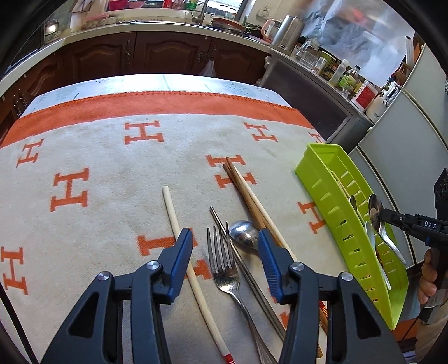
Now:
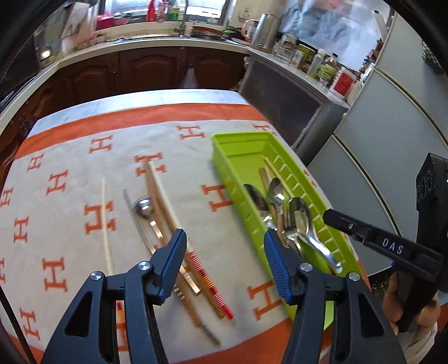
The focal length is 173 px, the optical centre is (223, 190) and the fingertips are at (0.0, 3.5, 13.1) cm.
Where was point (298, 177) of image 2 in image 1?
[365, 194]
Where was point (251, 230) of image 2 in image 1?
[348, 250]
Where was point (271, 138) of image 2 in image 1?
[340, 152]
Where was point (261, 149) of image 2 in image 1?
[329, 162]
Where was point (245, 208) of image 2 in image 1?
[345, 229]
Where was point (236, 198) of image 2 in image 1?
[334, 217]
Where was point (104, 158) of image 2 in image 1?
[156, 154]
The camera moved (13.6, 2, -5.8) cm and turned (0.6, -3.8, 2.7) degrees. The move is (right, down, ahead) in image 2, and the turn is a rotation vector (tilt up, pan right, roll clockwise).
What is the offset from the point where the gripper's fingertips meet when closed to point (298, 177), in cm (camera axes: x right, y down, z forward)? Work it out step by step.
In image 1: (365, 194)
Lens distortion: too large to triangulate
Estimated depth: about 25.7 cm
Right of the camera: about 12.1 cm
Down from the camera: about -2.1 cm
From the fingertips = (right, down, depth) - fingertips = (12.1, -2.1, 25.7) - (0.0, 3.5, 13.1) = (12.1, -5.6, 12.6) cm
Between the fingers? no
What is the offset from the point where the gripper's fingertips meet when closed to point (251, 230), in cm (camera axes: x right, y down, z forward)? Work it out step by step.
In image 1: (348, 250)
Lens distortion: too large to triangulate
Estimated depth: about 21.1 cm
Right of the camera: about 3.6 cm
Down from the camera: about 5.0 cm
From the fingertips = (right, down, depth) - fingertips = (3.6, 5.0, 21.1) - (0.0, 3.5, 13.1) = (3.6, 1.5, 8.0) cm
Between the fingers? no
